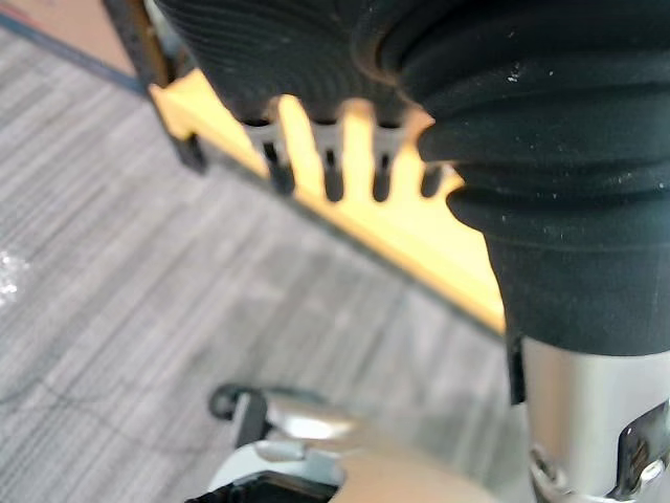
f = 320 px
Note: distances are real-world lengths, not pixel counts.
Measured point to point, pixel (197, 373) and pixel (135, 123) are 0.49 m apart.
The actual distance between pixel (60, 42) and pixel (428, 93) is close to 0.81 m.
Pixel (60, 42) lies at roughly 0.56 m from the camera.
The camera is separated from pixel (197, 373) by 0.51 m.
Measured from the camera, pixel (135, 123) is 0.61 m away.
